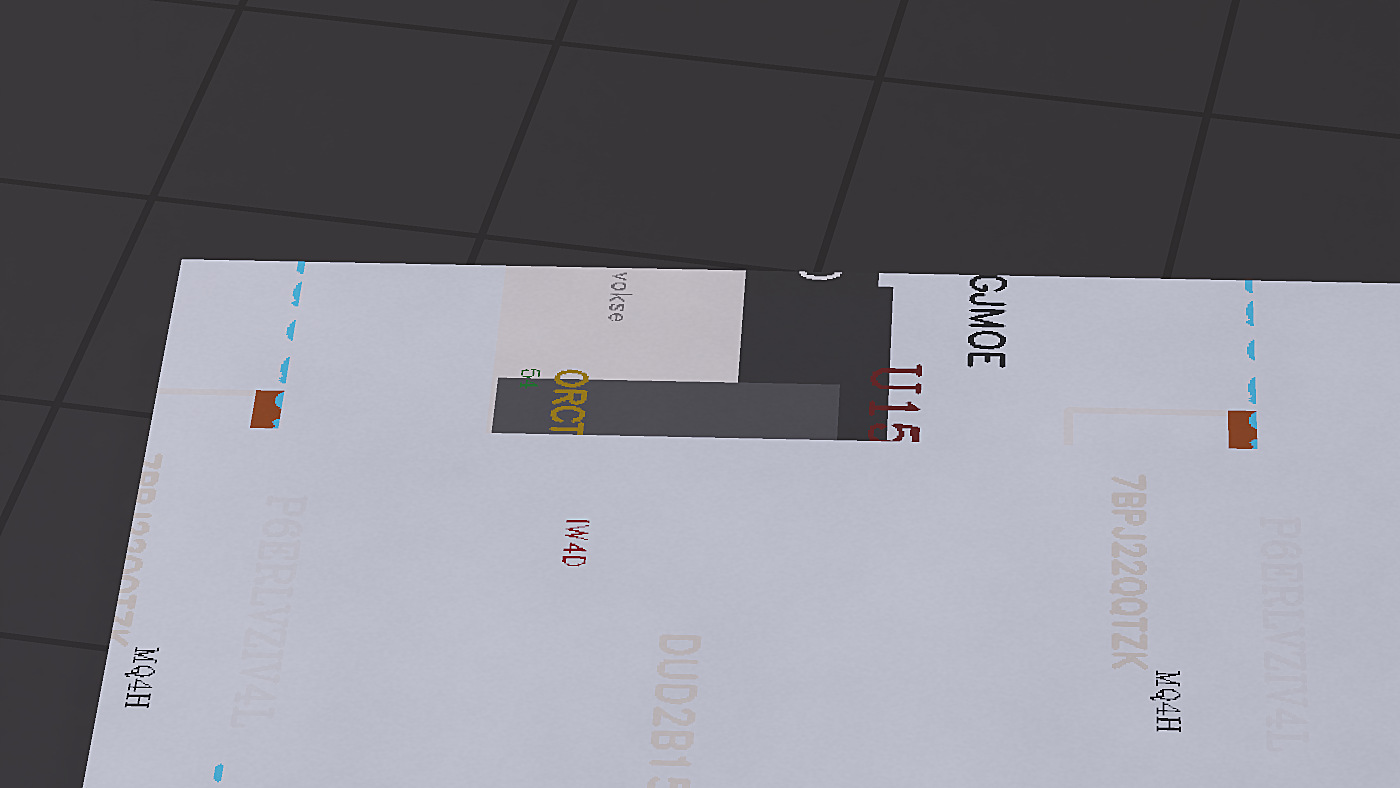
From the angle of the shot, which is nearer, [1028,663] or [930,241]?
[1028,663]

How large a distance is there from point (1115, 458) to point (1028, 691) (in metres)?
0.053

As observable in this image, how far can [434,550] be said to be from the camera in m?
0.895

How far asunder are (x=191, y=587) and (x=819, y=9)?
0.183m

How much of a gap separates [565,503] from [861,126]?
118 millimetres

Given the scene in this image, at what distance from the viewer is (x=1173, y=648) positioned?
34.51 inches

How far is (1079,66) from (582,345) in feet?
0.386

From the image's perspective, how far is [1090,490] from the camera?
2.965ft

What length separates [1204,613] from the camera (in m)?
0.882

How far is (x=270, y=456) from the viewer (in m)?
0.912

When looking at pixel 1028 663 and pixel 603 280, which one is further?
pixel 603 280

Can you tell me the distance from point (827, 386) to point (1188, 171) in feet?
0.298

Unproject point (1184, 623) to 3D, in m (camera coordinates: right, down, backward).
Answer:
(0.067, 0.032, -0.881)

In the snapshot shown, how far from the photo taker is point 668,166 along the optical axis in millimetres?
988

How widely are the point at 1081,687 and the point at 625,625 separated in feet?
0.210

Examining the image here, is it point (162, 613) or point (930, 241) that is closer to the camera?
point (162, 613)

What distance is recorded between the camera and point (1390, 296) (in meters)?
0.938

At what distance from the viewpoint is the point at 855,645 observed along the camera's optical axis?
0.878 meters

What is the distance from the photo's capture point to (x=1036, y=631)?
0.880m

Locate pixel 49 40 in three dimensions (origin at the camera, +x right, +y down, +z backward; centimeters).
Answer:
(-10.4, -5.6, -101.7)

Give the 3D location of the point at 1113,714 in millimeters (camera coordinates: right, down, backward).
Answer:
(56, 44, -866)
